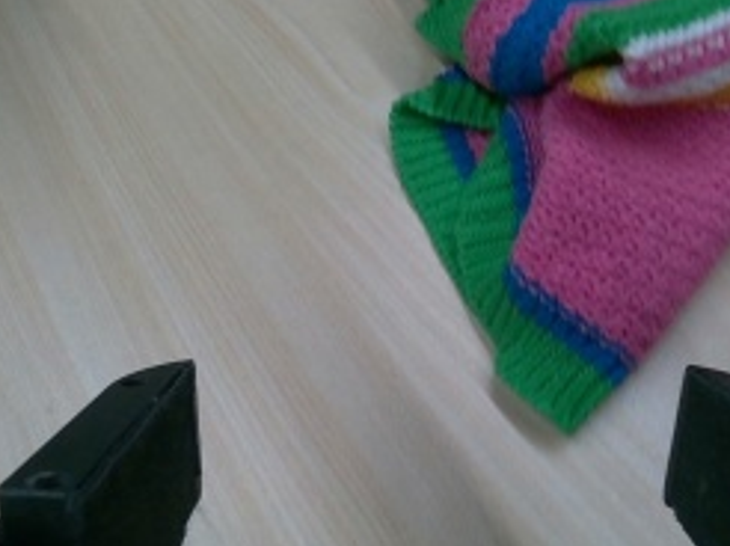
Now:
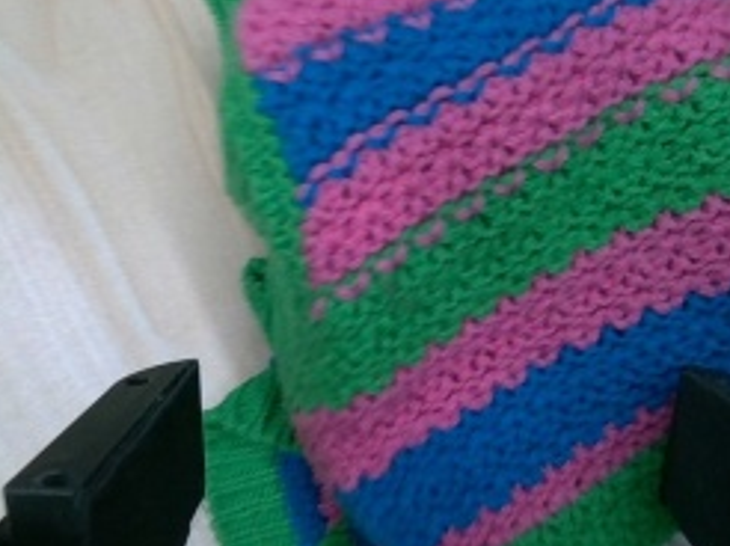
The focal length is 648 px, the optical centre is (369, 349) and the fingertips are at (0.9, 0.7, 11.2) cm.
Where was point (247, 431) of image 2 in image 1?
[425, 108]
